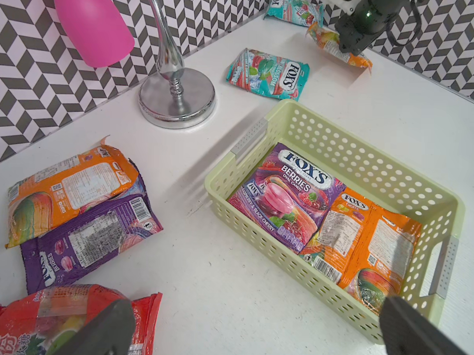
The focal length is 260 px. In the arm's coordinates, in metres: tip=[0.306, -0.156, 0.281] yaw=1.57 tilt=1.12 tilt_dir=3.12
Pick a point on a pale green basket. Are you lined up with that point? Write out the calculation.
Pale green basket: pixel (371, 172)
Spot straight below the gripper: (232, 348)
Error right in the image ≈ 0.210 m
Error up in the image ≈ 0.208 m
Image right, in the arm's axes = (cos(yaw), sin(yaw)) = (cos(1.57), sin(1.57)) = (0.001, 1.000)
Image up, in the arm's axes = (-sin(yaw), cos(yaw)) = (-1.000, 0.001)
Move = error right × image right + error up × image up = 0.210 × (0.001, 1.000) + 0.208 × (-1.000, 0.001) = (-0.208, 0.210) m
Target = tip + move = (0.306, -0.156) + (-0.208, 0.210) = (0.098, 0.054) m
Distance to move = √((-0.208)² + 0.210²) = 0.296 m
Lined up (within 0.02 m)? 0.296 ≥ 0.02, so no
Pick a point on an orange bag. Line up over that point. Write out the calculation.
Orange bag: pixel (72, 185)
Spot straight below the gripper: (232, 348)
Error right in the image ≈ -0.224 m
Error up in the image ≈ 0.171 m
Image right, in the arm's axes = (cos(yaw), sin(yaw)) = (cos(1.57), sin(1.57)) = (0.001, 1.000)
Image up, in the arm's axes = (-sin(yaw), cos(yaw)) = (-1.000, 0.001)
Move = error right × image right + error up × image up = -0.224 × (0.001, 1.000) + 0.171 × (-1.000, 0.001) = (-0.171, -0.224) m
Target = tip + move = (0.306, -0.156) + (-0.171, -0.224) = (0.135, -0.380) m
Distance to move = √((-0.171)² + (-0.224)²) = 0.282 m
Lined up before the move (within 0.02 m)? 0.282 ≥ 0.02, so no
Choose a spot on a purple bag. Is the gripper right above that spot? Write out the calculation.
Purple bag: pixel (88, 240)
Spot straight below the gripper: (232, 348)
Error right in the image ≈ -0.192 m
Error up in the image ≈ 0.109 m
Image right, in the arm's axes = (cos(yaw), sin(yaw)) = (cos(1.57), sin(1.57)) = (0.001, 1.000)
Image up, in the arm's axes = (-sin(yaw), cos(yaw)) = (-1.000, 0.001)
Move = error right × image right + error up × image up = -0.192 × (0.001, 1.000) + 0.109 × (-1.000, 0.001) = (-0.109, -0.192) m
Target = tip + move = (0.306, -0.156) + (-0.109, -0.192) = (0.197, -0.348) m
Distance to move = √((-0.109)² + (-0.192)²) = 0.221 m
Lined up (within 0.02 m)? 0.221 ≥ 0.02, so no
